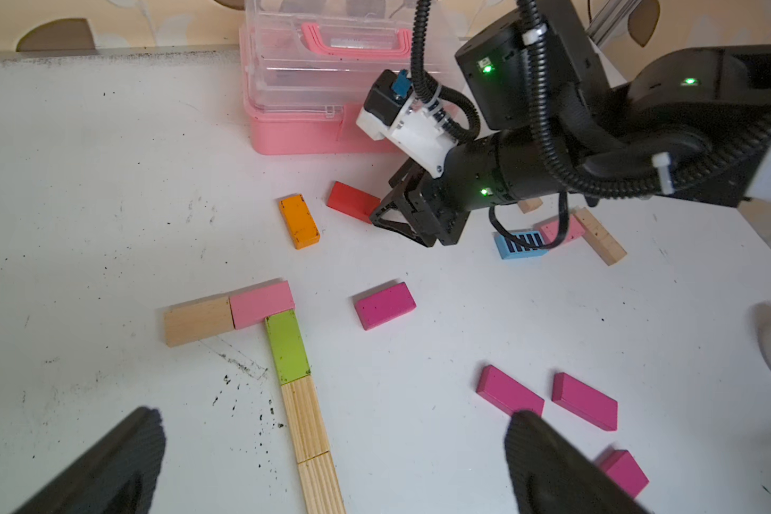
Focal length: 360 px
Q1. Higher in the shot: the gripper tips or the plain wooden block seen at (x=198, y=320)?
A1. In the shot, the plain wooden block seen at (x=198, y=320) appears higher than the gripper tips.

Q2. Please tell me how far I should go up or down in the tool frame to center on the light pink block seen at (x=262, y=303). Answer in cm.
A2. Go 13.3 cm down.

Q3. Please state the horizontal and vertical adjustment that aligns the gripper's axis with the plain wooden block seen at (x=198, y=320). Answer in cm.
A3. Move 12.9 cm left and 13.6 cm down.

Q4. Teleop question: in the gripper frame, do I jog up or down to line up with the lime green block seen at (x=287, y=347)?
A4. Move down.

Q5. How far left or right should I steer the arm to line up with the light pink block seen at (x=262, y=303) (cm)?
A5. That's 7.3 cm left.

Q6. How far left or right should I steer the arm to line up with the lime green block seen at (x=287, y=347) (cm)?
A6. That's 4.6 cm left.

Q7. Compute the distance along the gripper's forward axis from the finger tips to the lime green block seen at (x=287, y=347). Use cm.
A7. About 18.6 cm, forward only.

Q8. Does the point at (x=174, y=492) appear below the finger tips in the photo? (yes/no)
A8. Yes.

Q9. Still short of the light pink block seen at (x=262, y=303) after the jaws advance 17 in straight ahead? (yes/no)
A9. No

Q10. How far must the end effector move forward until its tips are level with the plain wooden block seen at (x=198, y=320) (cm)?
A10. Approx. 19.5 cm.

